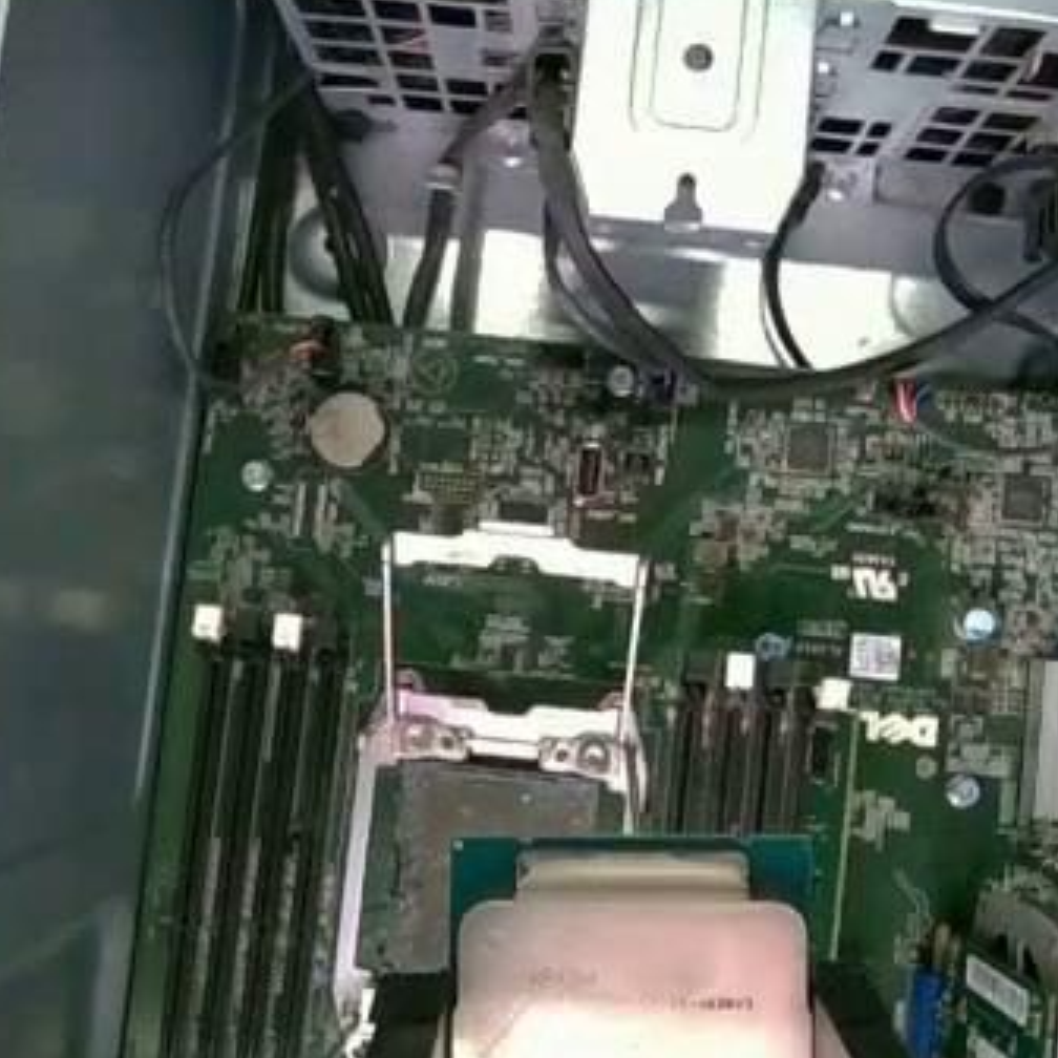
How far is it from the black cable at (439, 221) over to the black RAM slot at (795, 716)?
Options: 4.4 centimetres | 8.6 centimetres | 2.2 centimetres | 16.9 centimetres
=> 16.9 centimetres
